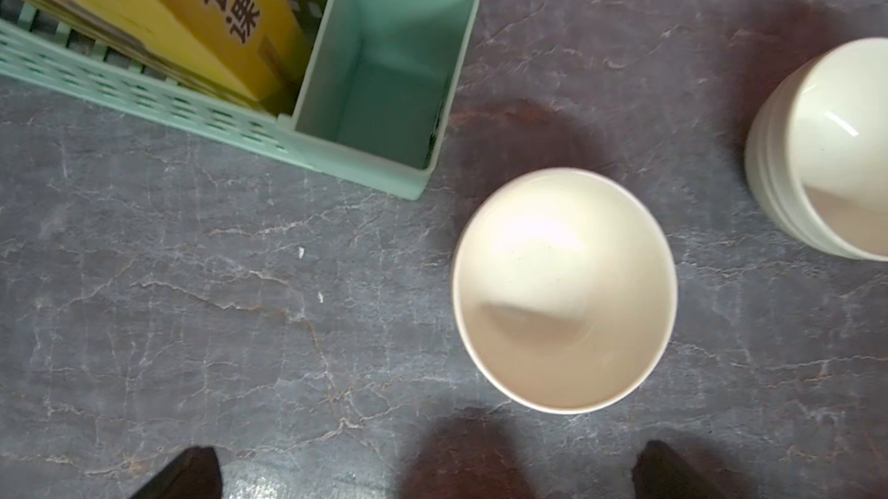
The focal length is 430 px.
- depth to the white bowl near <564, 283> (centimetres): 27
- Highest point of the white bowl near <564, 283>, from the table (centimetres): 6
